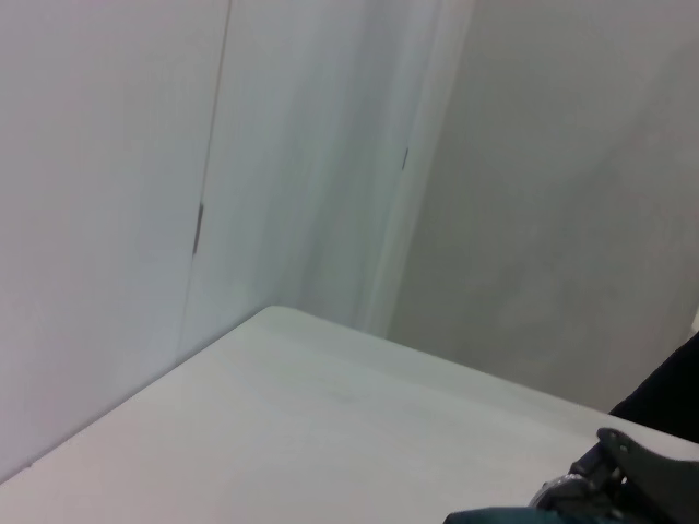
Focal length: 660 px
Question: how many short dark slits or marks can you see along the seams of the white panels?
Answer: two

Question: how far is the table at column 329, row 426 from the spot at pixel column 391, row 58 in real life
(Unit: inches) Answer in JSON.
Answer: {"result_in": 21.0}

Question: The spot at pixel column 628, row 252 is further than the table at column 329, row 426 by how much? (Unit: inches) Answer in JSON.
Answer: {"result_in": 34.7}

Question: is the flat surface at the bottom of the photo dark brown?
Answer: no, it's white

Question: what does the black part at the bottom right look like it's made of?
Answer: it looks like hard black plastic, or maybe painted metal.

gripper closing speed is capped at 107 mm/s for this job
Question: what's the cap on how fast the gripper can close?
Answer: the gripper closing speed is capped at 107 mm/s.

